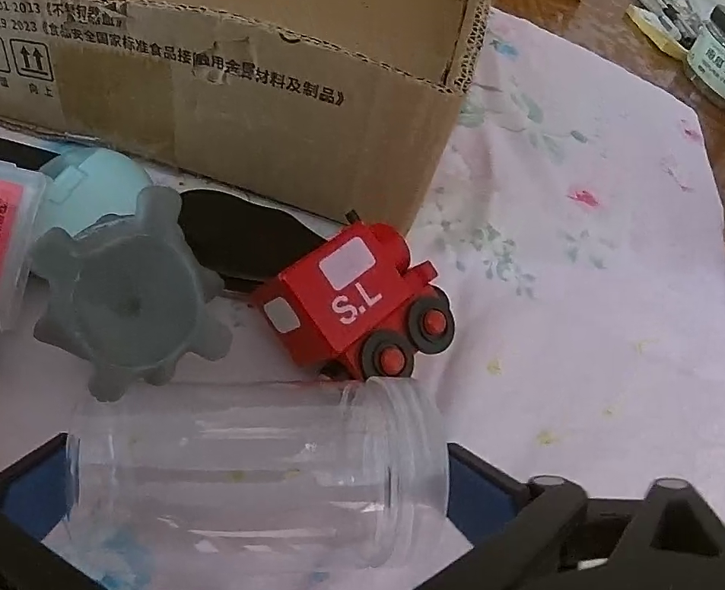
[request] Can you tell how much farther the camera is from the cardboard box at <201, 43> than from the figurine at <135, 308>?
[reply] ~4.6 cm
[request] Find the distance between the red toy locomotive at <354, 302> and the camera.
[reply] ~16.7 cm
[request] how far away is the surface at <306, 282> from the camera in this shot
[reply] ~16.1 cm
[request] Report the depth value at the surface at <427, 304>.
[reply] ~18.1 cm
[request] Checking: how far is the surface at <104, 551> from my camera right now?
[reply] ~14.0 cm
